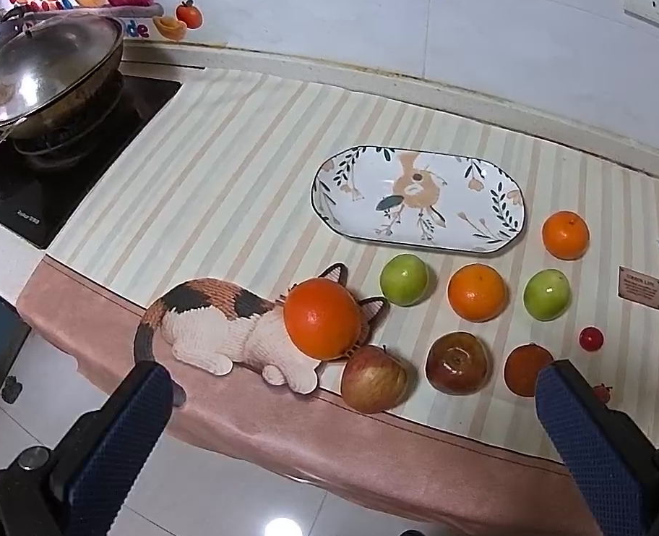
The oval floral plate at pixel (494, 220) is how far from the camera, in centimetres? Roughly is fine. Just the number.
53
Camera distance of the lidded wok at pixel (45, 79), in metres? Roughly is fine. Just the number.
0.51
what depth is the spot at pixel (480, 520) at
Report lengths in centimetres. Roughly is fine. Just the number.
32
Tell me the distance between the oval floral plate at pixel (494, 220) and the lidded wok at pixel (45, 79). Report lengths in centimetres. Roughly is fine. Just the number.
67
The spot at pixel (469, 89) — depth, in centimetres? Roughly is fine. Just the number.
63
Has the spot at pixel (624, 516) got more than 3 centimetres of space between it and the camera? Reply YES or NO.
YES
